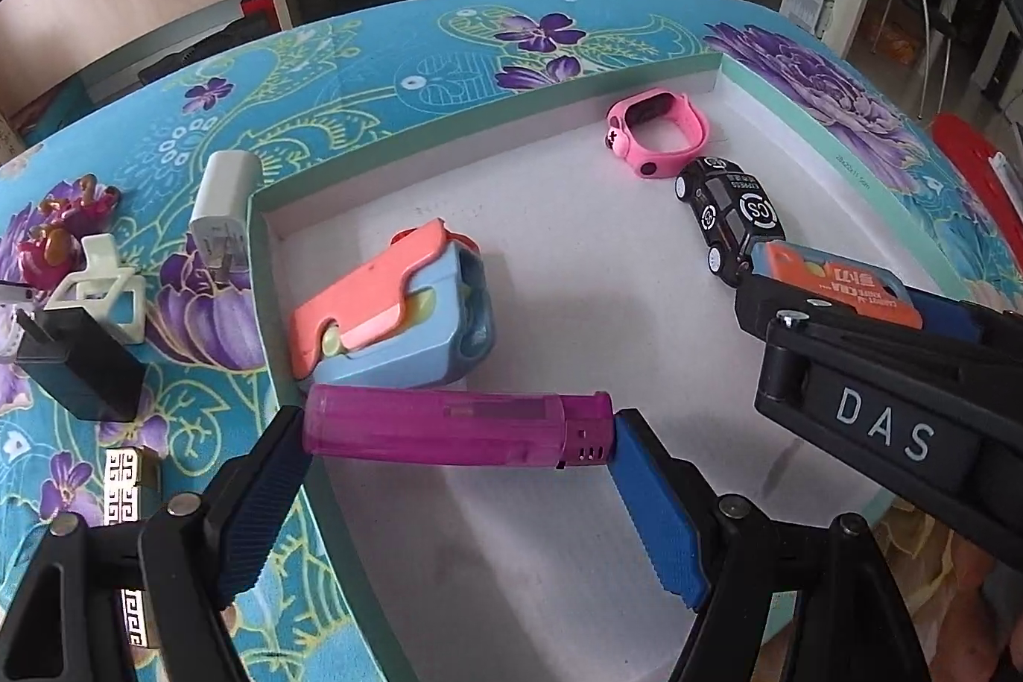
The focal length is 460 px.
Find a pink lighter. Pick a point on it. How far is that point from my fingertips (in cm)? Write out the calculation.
Where the fingertips would meet: at (454, 407), depth ≈ 13.1 cm
Pink lighter: at (431, 426), depth ≈ 10.9 cm
Forward = object depth − fingertip depth = 10.9 − 13.1 = -2.2 cm
Right of the fingertips ≈ -0.5 cm
Down from the fingertips ≈ -0.1 cm
Distance = √(forward² + right² + down²) = √((-2.2)² + (-0.5)² + (-0.1)²) = 2.3 cm
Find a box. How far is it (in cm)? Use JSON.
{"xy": [506, 598], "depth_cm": 11.8}
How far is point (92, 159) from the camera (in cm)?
26.9
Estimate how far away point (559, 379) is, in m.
0.157
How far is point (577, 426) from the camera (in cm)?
10.9
